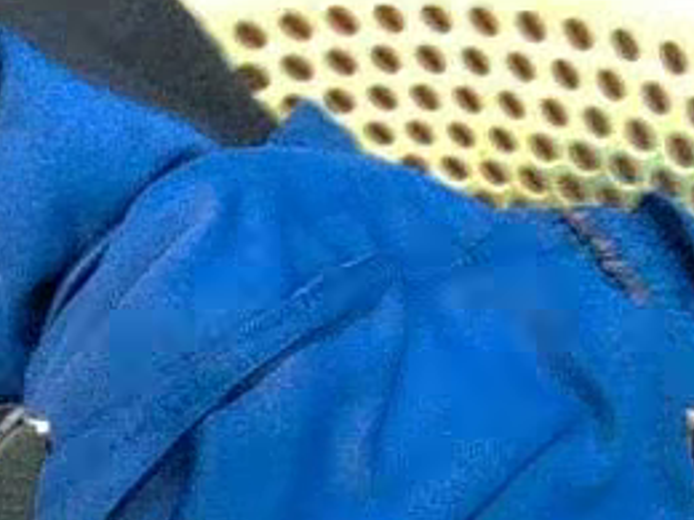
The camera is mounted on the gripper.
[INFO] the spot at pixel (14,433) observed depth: 9.7 cm
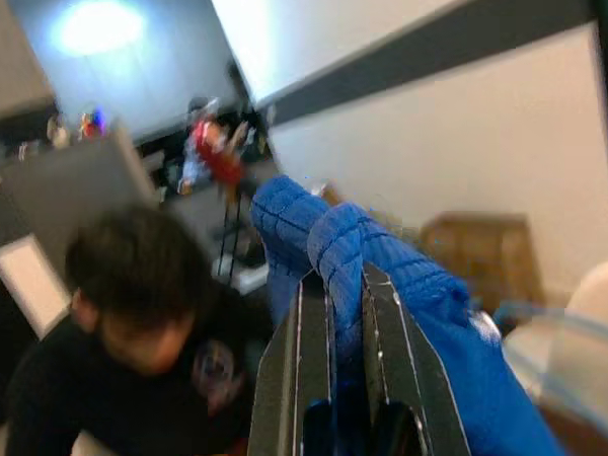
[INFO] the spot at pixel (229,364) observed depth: 75.5 cm
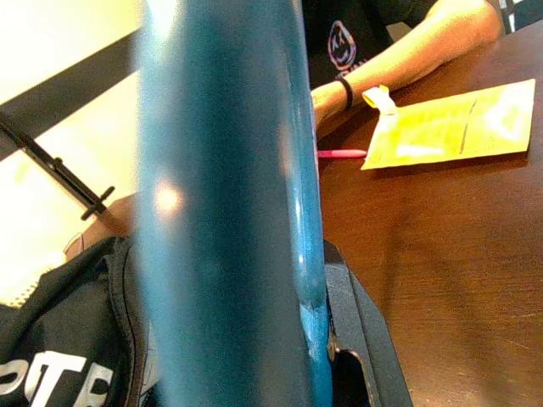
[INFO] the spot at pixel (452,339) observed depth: 19.0 cm
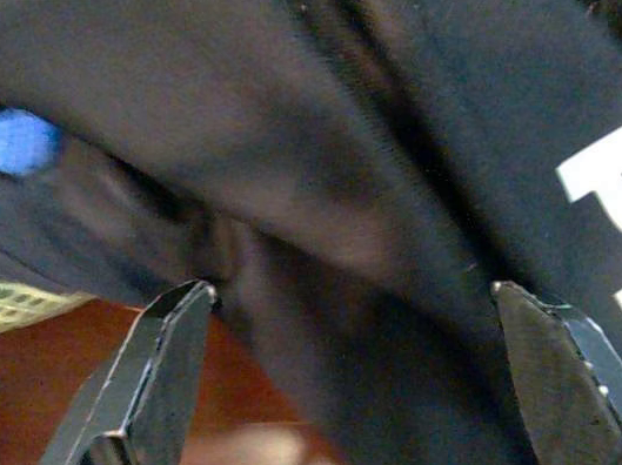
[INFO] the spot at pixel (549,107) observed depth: 10.3 cm
